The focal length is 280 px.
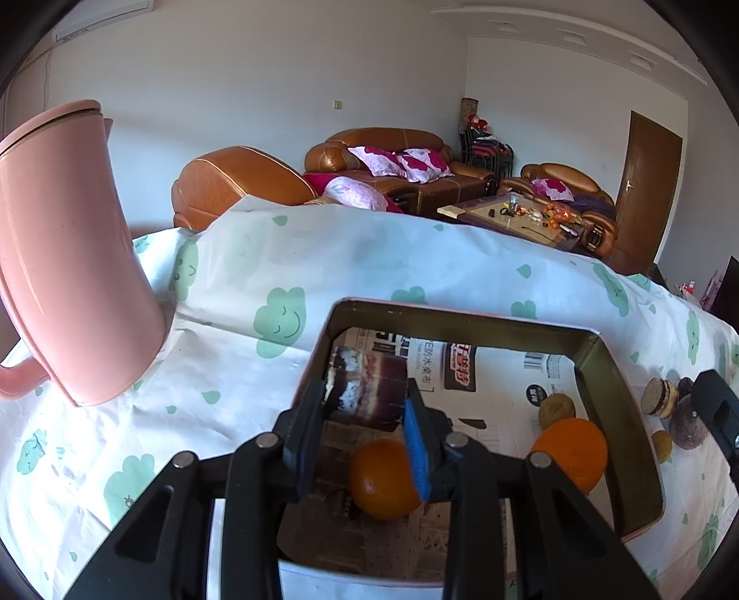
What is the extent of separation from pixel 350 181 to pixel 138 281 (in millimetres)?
1202

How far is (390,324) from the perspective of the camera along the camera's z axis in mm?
190

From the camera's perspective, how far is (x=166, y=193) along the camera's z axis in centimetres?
159.0

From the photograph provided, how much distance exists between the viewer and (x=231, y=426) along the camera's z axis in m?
0.150

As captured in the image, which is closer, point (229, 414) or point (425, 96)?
point (229, 414)

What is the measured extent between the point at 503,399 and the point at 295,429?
0.147 m

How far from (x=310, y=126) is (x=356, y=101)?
2.069ft

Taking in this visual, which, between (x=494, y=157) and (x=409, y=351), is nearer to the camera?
(x=409, y=351)

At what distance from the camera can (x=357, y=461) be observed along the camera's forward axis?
111 mm

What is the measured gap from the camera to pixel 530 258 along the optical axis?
203 millimetres

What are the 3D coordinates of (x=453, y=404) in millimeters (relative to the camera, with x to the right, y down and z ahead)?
(59, 57, 169)

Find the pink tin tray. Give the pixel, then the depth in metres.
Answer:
(600, 360), 0.150 metres

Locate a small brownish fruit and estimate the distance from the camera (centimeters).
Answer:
(558, 409), 13.6 centimeters

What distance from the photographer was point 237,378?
0.180 m

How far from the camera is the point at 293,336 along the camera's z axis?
0.216 m

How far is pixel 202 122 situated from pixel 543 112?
416.5 centimetres

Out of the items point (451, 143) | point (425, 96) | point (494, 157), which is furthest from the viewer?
point (451, 143)

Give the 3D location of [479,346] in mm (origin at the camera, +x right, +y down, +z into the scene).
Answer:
(86, 23, 192)

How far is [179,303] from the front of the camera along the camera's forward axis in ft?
0.756

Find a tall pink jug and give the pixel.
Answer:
(69, 258)
